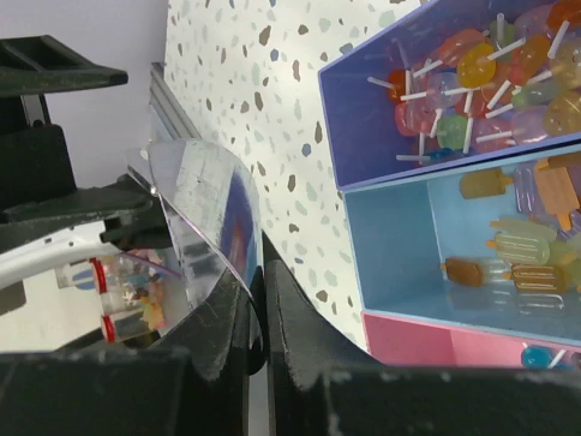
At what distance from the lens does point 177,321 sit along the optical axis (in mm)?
922

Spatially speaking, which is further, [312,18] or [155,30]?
[155,30]

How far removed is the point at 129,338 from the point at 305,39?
31.67 inches

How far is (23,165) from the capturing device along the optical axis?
24.7 centimetres

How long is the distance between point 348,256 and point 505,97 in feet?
0.67

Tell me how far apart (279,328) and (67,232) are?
20.11 inches

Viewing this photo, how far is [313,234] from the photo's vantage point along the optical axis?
1.493ft

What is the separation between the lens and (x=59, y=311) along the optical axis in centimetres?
202.9

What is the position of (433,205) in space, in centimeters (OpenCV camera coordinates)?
(9.4, -0.8, 31.6)

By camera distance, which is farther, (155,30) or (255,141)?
(155,30)

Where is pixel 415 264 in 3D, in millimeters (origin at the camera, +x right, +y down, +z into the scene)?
(79, 30, 306)

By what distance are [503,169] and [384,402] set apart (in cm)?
26.6

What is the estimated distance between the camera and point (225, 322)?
90mm

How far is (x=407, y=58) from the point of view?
10.90 inches

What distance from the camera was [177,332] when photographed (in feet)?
0.28

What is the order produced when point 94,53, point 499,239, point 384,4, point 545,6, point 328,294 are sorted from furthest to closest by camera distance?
1. point 94,53
2. point 328,294
3. point 384,4
4. point 499,239
5. point 545,6

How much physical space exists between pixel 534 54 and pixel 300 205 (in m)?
0.27

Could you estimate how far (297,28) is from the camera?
414mm

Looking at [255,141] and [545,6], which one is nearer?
[545,6]

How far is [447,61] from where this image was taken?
0.848ft

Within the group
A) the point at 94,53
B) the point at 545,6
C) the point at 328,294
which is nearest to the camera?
the point at 545,6

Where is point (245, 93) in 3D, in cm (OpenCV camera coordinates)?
(-5.0, -13.8, 51.7)

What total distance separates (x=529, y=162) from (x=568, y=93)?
4.3 cm
